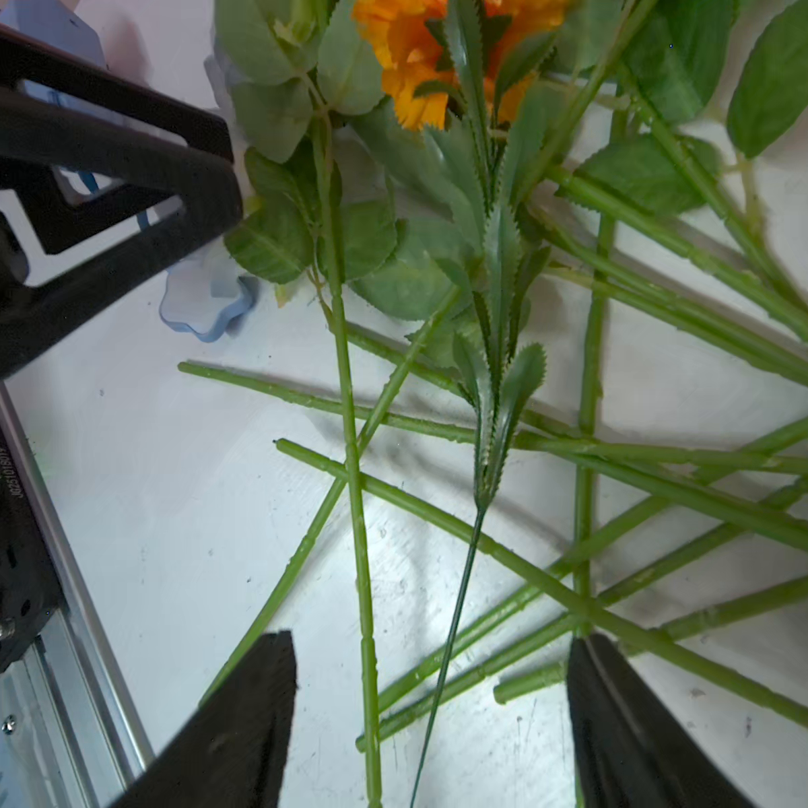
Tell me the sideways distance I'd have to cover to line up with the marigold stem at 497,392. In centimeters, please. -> 1.8 cm right
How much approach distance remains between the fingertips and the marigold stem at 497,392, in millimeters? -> 72 mm
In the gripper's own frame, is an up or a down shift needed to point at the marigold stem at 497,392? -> up
